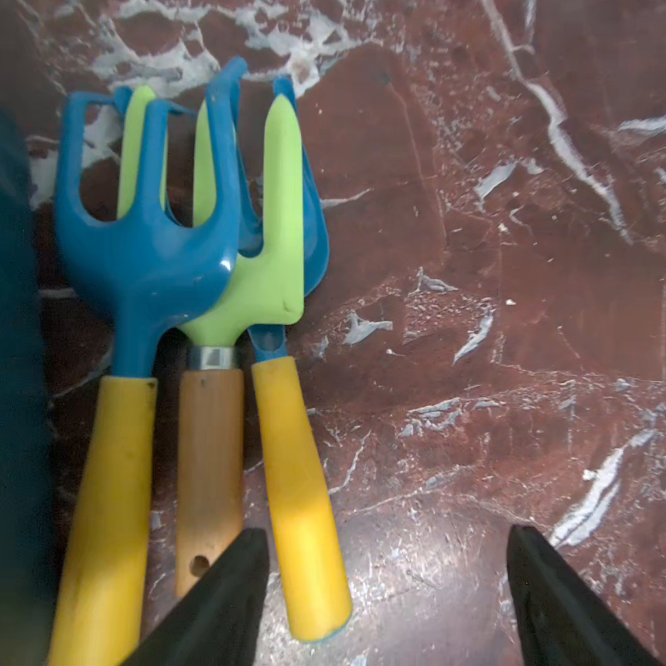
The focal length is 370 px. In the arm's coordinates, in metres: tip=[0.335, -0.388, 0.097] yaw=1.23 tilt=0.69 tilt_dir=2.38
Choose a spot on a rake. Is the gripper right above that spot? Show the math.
Rake: pixel (299, 490)
Where the gripper would land: (331, 477)
Gap right in the image ≈ -0.016 m
Gap up in the image ≈ 0.002 m
Image right, in the arm's axes = (cos(yaw), sin(yaw)) = (cos(1.23), sin(1.23)) = (0.334, 0.942)
Image up, in the arm's axes = (-sin(yaw), cos(yaw)) = (-0.942, 0.334)
Move = gap right × image right + gap up × image up = -0.016 × (0.334, 0.942) + 0.002 × (-0.942, 0.334) = (-0.007, -0.014) m
Target = tip + move = (0.335, -0.388) + (-0.007, -0.014) = (0.328, -0.402) m
Distance to move = √((-0.007)² + (-0.014)²) = 0.016 m
Lined up (within 0.02 m)? 0.016 < 0.02, so yes
